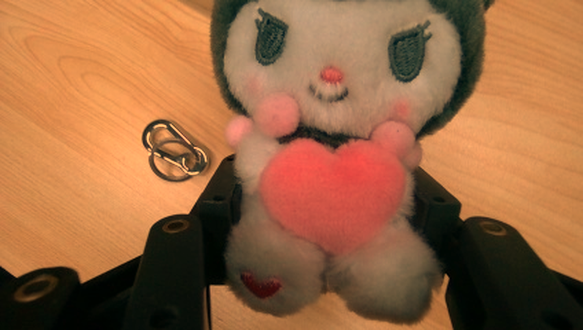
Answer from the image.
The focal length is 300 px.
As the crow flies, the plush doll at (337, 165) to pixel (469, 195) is 14.8 centimeters.
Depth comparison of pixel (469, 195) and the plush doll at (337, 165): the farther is pixel (469, 195).
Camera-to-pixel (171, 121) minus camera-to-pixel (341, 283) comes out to 12.3 centimeters.
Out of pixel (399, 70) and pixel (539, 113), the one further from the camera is pixel (539, 113).
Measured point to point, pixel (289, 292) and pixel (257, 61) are 5.8 centimeters apart.
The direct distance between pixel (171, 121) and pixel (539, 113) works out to 23.3 centimeters.
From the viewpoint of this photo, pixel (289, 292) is 7.4 centimeters away.
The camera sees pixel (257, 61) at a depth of 7.5 centimeters.
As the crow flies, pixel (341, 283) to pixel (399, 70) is 5.4 centimeters.
